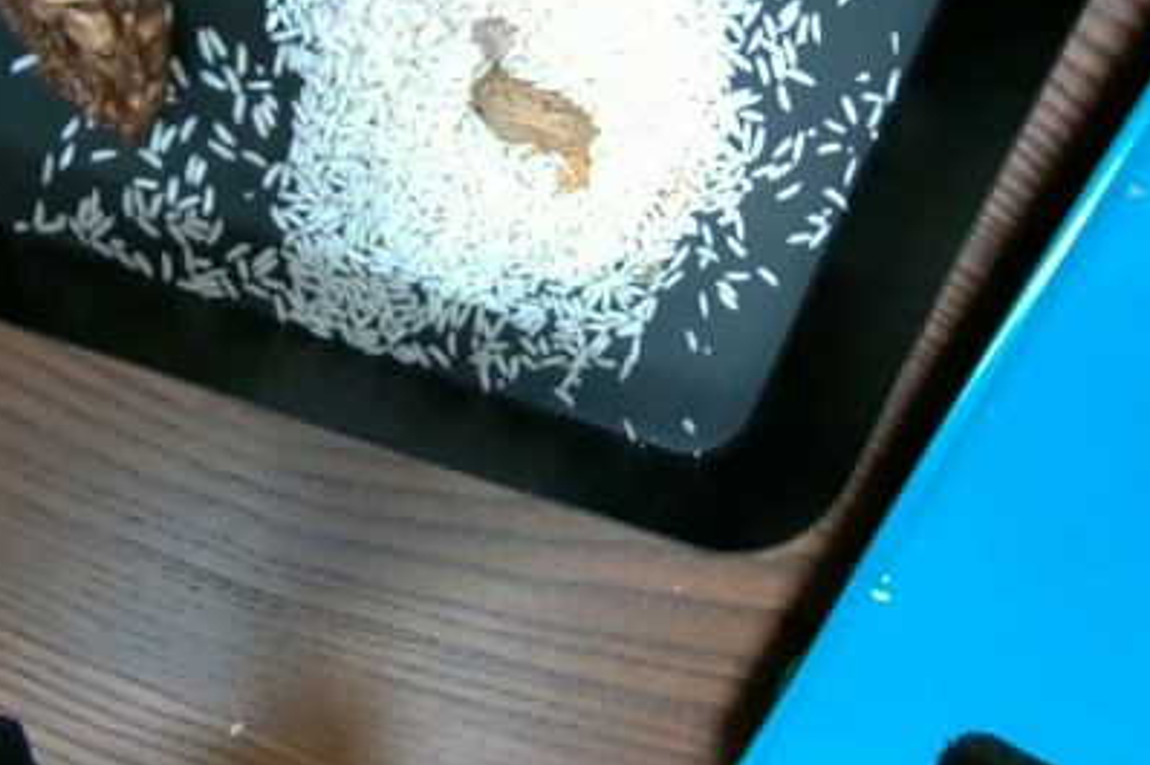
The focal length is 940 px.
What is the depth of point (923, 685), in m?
0.27
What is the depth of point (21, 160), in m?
0.21
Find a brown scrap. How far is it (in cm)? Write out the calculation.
Location: (527, 114)
Opposite edges: (483, 75), (590, 164)
Apparent size = √((590 - 483)² + (164 - 75)²) = 139 px
Physical size ≈ 3.1 cm
Depth = focal length × physical size / apparent size = 940 × 3.1 / 139 = 21.0 cm
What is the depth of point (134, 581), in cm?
25.0
